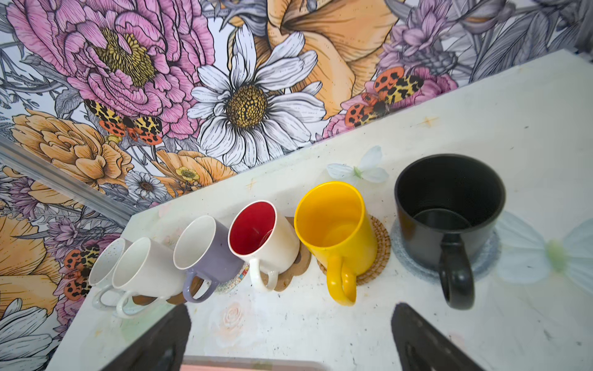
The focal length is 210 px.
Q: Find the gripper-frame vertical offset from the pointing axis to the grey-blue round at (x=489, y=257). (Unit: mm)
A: 67 mm down
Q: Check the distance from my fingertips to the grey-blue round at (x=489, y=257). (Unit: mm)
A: 252 mm
